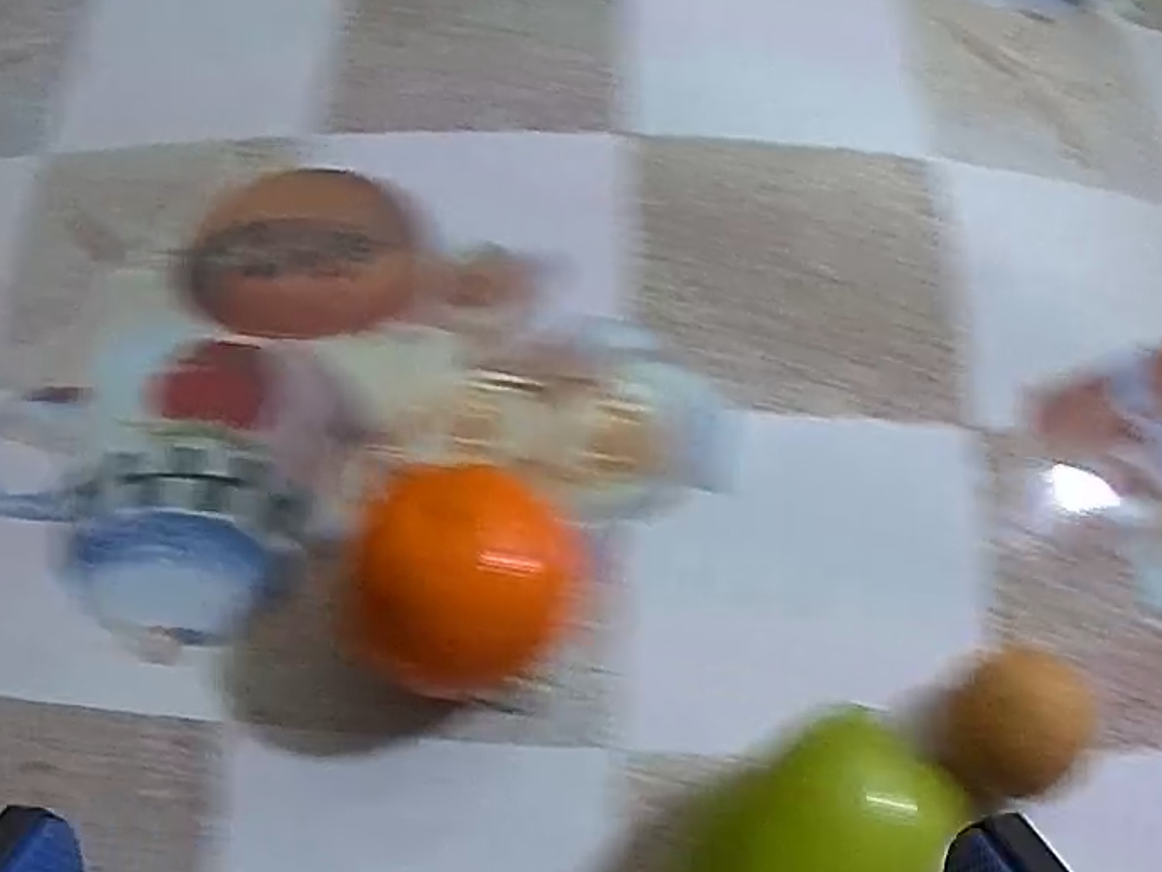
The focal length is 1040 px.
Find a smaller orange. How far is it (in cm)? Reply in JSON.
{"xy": [462, 599], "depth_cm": 14.7}
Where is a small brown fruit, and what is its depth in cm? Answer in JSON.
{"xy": [1014, 727], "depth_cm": 14.5}
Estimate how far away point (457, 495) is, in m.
0.152
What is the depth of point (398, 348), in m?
0.193
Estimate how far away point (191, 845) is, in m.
0.165
